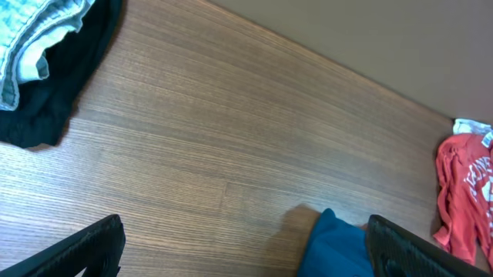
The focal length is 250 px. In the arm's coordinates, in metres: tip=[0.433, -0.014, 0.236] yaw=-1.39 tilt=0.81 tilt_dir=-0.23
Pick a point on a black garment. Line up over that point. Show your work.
Black garment: at (31, 125)
Spot straight below the gripper: (170, 213)
Error right in the picture ≈ -0.153 m
Error up in the picture ≈ 0.090 m
Picture right, in the arm's axes = (cos(yaw), sin(yaw)) = (cos(-1.39), sin(-1.39)) = (0.180, -0.984)
Picture up, in the arm's axes = (-sin(yaw), cos(yaw)) = (0.984, 0.180)
Move = error right · picture right + error up · picture up = -0.153 · (0.180, -0.984) + 0.090 · (0.984, 0.180) = (0.061, 0.167) m
Target = tip + move = (0.433, -0.014) + (0.061, 0.167) = (0.494, 0.153) m
Length of the move = √(0.061² + 0.167²) = 0.178 m
Lined up before moving (within 0.02 m)? 0.178 ≥ 0.02, so no
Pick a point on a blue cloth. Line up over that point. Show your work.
Blue cloth: at (336, 256)
Spot straight below the gripper: (170, 213)
Error right in the picture ≈ 0.230 m
Error up in the picture ≈ -0.058 m
Picture right, in the arm's axes = (cos(yaw), sin(yaw)) = (cos(-1.39), sin(-1.39)) = (0.180, -0.984)
Picture up, in the arm's axes = (-sin(yaw), cos(yaw)) = (0.984, 0.180)
Move = error right · picture right + error up · picture up = 0.230 · (0.180, -0.984) + (-0.058) · (0.984, 0.180) = (-0.016, -0.237) m
Target = tip + move = (0.433, -0.014) + (-0.016, -0.237) = (0.417, -0.251) m
Length of the move = √((-0.016)² + (-0.237)²) = 0.238 m
Lined up before moving (within 0.02 m)? 0.238 ≥ 0.02, so no
